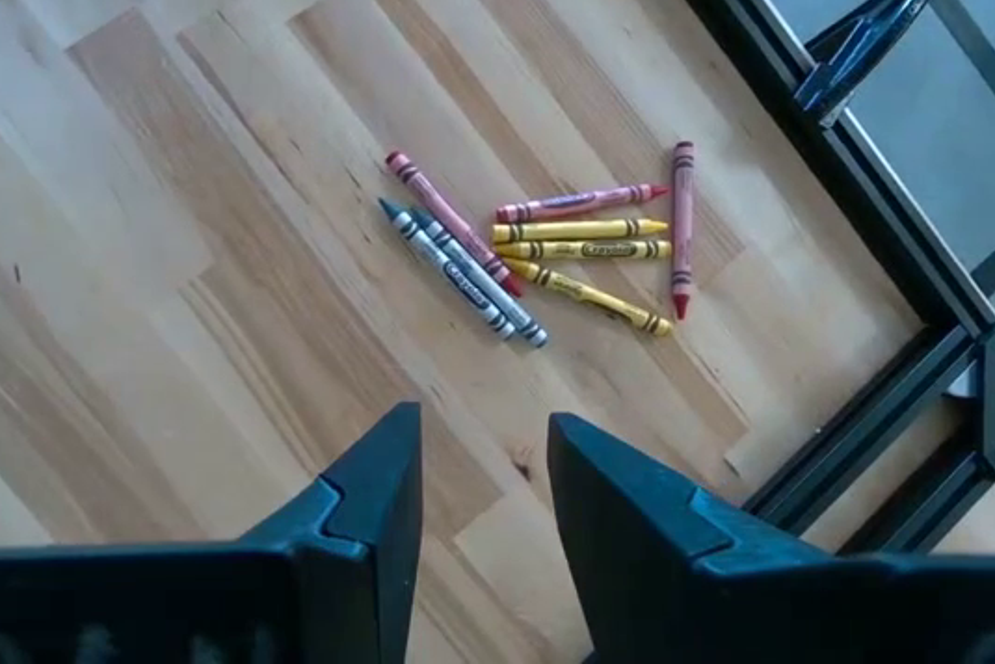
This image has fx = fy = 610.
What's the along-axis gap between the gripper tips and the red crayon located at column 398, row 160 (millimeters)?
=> 200 millimetres
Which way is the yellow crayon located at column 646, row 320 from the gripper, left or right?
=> right
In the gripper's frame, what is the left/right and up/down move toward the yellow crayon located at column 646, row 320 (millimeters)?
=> 90 millimetres right, 46 millimetres down
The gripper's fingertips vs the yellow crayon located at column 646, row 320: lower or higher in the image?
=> lower
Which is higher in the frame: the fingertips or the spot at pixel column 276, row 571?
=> the fingertips
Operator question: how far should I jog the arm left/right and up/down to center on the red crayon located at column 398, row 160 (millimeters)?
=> 32 millimetres left, 30 millimetres up
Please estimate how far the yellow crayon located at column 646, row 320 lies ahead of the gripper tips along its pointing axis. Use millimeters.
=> 188 millimetres
